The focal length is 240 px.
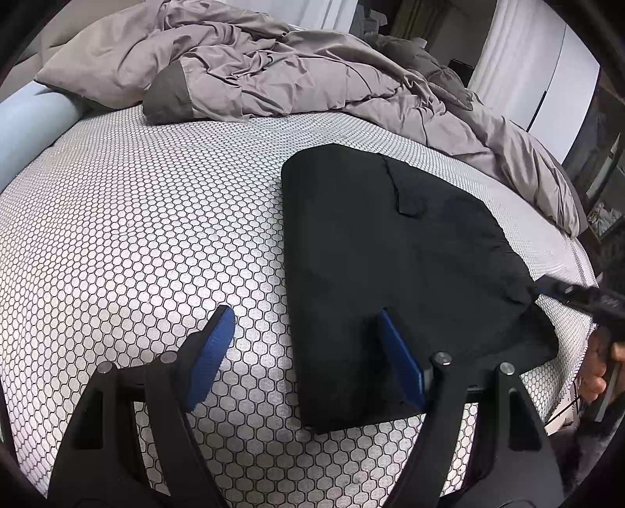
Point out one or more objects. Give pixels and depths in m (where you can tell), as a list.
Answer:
- honeycomb-patterned mattress (136,242): 0.172 m
- crumpled grey duvet (274,67): 0.435 m
- black pants (393,266): 0.161 m
- pale blue bolster (28,125)

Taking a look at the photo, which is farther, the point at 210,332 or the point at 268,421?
the point at 268,421

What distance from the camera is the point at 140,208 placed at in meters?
0.198

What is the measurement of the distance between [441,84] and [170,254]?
2.651 ft

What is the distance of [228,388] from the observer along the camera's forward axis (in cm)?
12.5

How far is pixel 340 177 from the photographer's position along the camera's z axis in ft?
0.679

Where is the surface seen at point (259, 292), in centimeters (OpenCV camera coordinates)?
(-3.6, 3.3, 17.7)

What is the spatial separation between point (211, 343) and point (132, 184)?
0.232m

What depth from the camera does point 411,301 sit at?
148 millimetres

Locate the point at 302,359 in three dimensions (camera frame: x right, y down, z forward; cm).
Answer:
(-0.3, 6.2, 12.3)

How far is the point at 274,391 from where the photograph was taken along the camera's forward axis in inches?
5.18

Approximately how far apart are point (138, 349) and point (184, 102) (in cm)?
37.4

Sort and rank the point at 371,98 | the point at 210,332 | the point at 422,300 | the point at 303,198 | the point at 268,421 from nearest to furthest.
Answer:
the point at 210,332, the point at 268,421, the point at 422,300, the point at 303,198, the point at 371,98

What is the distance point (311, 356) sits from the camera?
12.2 centimetres

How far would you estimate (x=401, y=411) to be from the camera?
0.101m

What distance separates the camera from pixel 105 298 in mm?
132

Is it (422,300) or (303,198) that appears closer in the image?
(422,300)

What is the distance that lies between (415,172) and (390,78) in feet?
1.655
